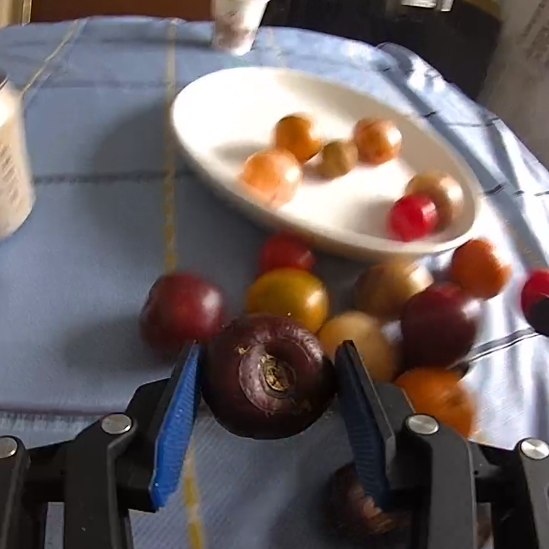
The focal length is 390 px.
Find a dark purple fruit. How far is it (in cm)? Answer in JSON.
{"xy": [268, 382], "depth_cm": 11.1}
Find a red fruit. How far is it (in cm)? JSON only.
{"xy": [184, 308], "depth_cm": 15.7}
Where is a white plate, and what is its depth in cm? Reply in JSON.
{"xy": [223, 119], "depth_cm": 30.8}
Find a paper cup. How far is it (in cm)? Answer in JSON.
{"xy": [237, 10], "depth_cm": 43.1}
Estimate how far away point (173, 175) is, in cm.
26.4
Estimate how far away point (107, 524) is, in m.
0.048
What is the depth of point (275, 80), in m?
0.358
